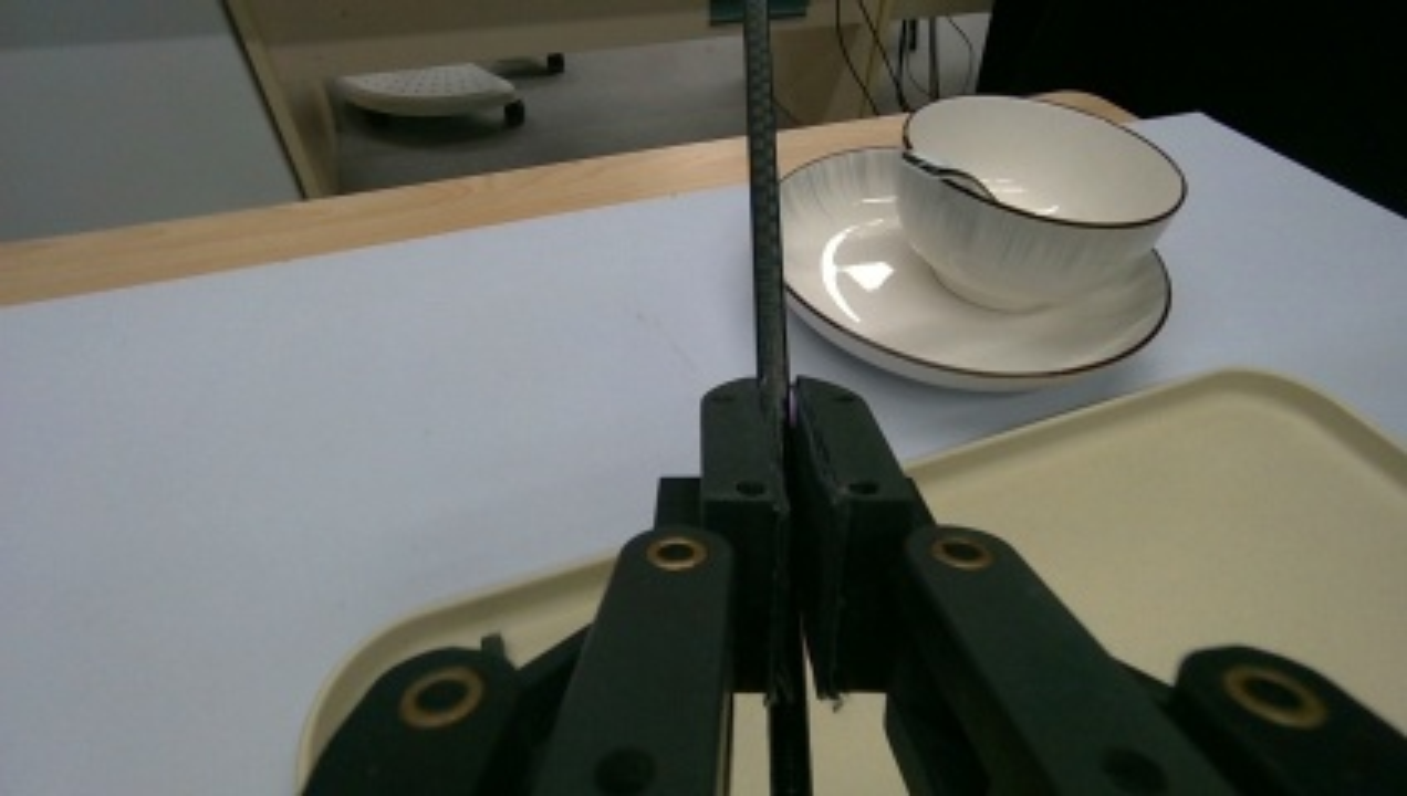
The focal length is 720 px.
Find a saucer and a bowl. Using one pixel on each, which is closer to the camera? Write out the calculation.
Saucer: at (867, 293), depth: about 32.8 cm
Bowl: at (1027, 240), depth: about 26.6 cm
Comparison: 26.6 < 32.8
Answer: bowl
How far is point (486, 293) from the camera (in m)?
0.333
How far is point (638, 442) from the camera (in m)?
0.271
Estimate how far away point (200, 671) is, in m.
0.204
